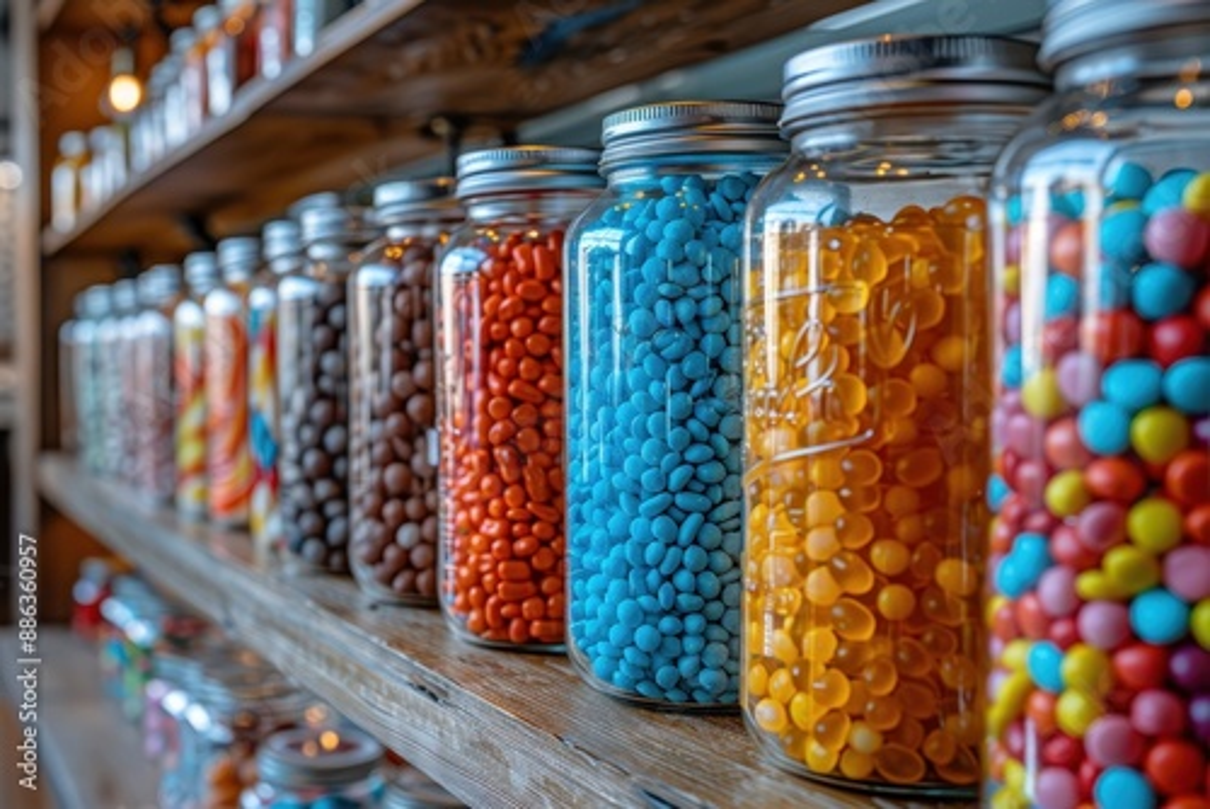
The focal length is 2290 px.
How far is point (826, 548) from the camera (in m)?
0.770
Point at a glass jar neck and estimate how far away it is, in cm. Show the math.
Position in the image: (911, 141)
Edge pixels: (794, 148), (1015, 132)
Span in pixels = √((1015 - 794)² + (148 - 132)²) = 222 px
True span ≈ 7.4 cm
Depth = focal length × true span / span in pixels = 2290 × 7.4 / 222 = 76.3 cm
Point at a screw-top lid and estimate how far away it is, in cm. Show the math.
Position in the image: (908, 76)
Edge pixels: (782, 88), (1036, 69)
Span in pixels = √((1036 - 782)² + (88 - 69)²) = 255 px
True span ≈ 8.4 cm
Depth = focal length × true span / span in pixels = 2290 × 8.4 / 255 = 75.4 cm
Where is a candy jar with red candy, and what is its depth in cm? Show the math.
Position in the image: (506, 393)
Edge pixels: (497, 645), (521, 146)
Span in pixels = √((521 - 497)² + (645 - 146)²) = 500 px
True span ≈ 21.9 cm
Depth = focal length × true span / span in pixels = 2290 × 21.9 / 500 = 100.3 cm
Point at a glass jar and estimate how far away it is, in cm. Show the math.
Position in the image: (874, 408)
Edge pixels: (860, 785), (896, 37)
Span in pixels = √((896 - 860)² + (785 - 37)²) = 749 px
True span ≈ 24.9 cm
Depth = focal length × true span / span in pixels = 2290 × 24.9 / 749 = 76.1 cm
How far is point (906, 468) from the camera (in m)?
0.754
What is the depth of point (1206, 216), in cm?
64.8
